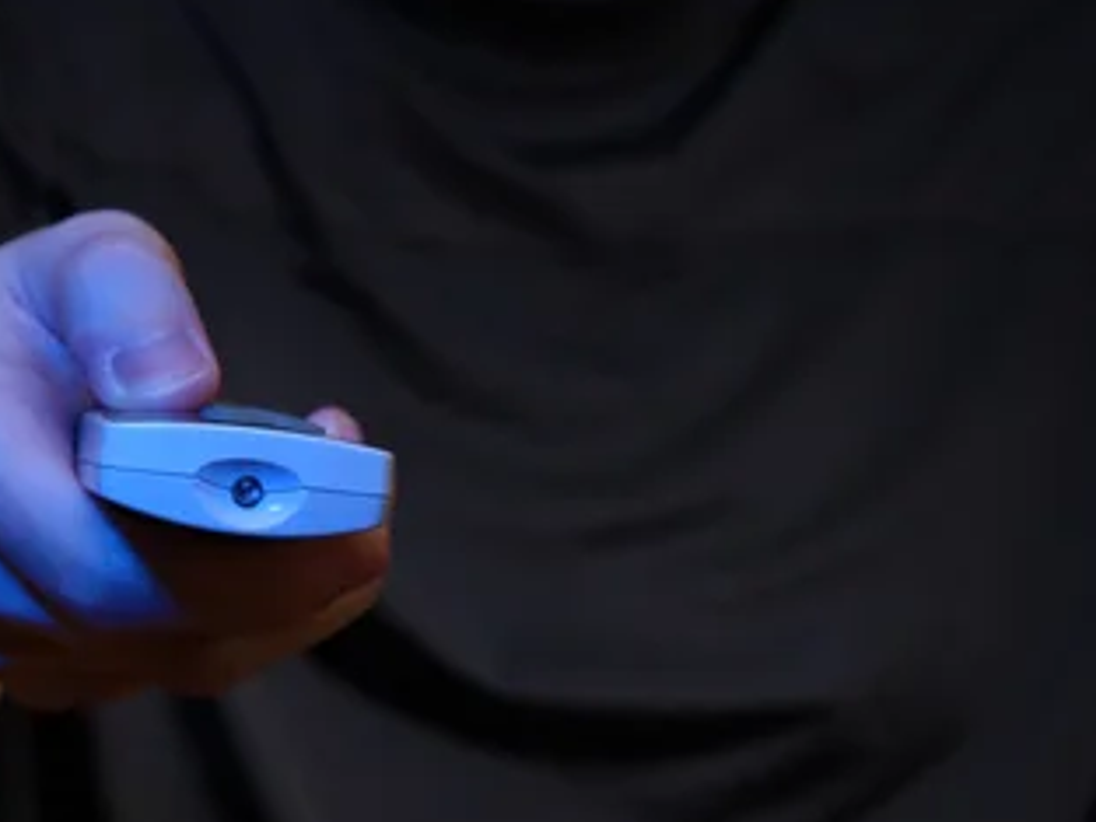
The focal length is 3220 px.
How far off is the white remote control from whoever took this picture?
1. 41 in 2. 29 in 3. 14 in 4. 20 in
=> 4
